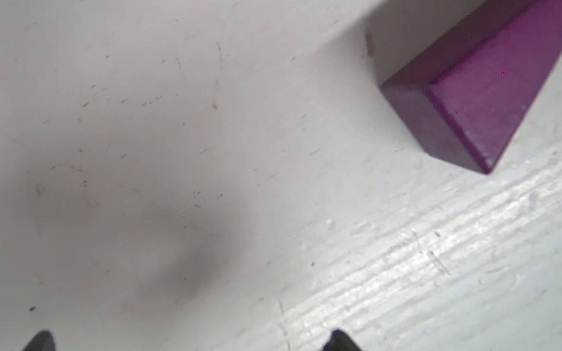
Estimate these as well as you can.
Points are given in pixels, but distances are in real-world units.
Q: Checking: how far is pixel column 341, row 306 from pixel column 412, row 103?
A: Approximately 6.6 centimeters.
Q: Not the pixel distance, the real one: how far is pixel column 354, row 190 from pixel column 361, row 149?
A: Approximately 1.3 centimeters.
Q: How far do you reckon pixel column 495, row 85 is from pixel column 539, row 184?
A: It's about 5.1 centimeters.
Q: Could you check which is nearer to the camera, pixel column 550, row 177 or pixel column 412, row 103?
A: Pixel column 412, row 103, it seems.
